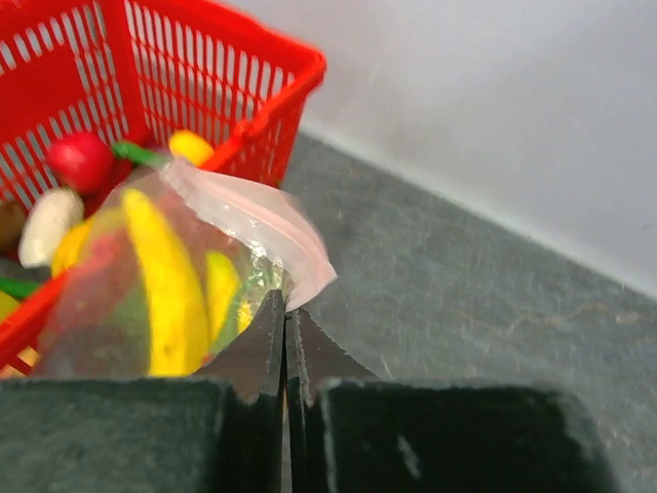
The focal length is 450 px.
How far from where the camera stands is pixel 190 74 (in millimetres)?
561

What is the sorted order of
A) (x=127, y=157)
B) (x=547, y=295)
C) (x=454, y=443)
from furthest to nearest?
(x=547, y=295) > (x=127, y=157) > (x=454, y=443)

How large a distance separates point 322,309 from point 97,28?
0.446 meters

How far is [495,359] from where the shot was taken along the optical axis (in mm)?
547

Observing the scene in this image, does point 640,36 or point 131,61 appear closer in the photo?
point 640,36

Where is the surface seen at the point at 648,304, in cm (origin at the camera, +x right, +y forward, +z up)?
(43.3, 63.9, -7.9)

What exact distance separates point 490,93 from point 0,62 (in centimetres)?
57.4

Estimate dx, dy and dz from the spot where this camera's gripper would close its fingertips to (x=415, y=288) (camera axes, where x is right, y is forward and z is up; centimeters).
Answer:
(12.6, 44.2, -3.7)

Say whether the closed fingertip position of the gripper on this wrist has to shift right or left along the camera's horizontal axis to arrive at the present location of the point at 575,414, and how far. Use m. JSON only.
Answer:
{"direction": "right", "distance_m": 0.033}

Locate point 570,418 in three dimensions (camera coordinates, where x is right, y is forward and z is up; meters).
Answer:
(0.018, 0.034, -0.013)

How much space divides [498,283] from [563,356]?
4.54 inches

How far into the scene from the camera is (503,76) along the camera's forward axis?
0.571 m

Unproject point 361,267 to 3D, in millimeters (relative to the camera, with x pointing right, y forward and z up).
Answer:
(43, 596, -28)

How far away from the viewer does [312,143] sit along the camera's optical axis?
0.730 m

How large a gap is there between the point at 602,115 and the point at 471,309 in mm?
275

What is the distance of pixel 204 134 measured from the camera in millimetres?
588

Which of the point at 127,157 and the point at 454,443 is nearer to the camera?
the point at 454,443

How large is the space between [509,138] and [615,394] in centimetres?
34.1

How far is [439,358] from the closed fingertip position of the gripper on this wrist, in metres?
0.429

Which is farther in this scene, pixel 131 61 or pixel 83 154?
pixel 131 61

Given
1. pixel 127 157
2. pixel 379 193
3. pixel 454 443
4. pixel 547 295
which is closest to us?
pixel 454 443

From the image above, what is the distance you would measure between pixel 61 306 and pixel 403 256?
458 mm

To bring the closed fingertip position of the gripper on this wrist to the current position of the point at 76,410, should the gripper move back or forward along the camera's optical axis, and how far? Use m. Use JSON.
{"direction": "back", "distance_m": 0.118}

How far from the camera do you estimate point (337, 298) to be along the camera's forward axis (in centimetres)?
56.1

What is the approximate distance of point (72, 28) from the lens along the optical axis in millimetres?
492

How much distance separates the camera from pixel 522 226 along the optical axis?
2.248 ft

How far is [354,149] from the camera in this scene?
0.732 m
